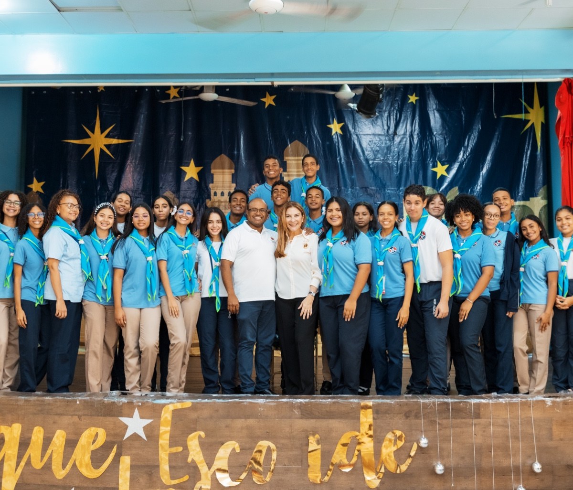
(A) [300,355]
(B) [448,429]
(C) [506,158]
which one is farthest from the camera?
(C) [506,158]

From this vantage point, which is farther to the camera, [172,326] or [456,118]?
[456,118]

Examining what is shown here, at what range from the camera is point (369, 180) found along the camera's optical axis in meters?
6.34

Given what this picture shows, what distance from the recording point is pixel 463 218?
12.8 ft

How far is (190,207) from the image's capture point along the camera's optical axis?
13.2ft

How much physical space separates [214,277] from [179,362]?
2.01 feet

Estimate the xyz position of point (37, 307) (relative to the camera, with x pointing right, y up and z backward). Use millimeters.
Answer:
(-1612, -406, -3727)

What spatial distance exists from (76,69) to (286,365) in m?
2.65

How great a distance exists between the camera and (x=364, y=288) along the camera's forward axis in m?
3.70

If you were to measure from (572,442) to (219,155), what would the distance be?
4550 millimetres

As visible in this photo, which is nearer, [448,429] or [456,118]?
[448,429]

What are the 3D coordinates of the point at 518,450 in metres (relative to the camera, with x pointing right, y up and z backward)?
(1.20, -1.06, -2.97)

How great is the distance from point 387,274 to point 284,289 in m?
0.68

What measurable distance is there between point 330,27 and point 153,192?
3.01m

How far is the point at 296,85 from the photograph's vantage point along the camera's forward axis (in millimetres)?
6434

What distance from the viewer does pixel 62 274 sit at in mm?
3711

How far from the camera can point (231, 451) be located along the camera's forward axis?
9.77 ft

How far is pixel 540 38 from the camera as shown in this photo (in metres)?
4.23

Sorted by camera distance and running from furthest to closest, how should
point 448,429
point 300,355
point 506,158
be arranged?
1. point 506,158
2. point 300,355
3. point 448,429

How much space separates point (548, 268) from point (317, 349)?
1829 millimetres

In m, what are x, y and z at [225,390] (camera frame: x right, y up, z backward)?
(-0.41, -0.97, -3.84)

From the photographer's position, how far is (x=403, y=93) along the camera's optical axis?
21.1 ft

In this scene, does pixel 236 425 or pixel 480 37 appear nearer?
pixel 236 425
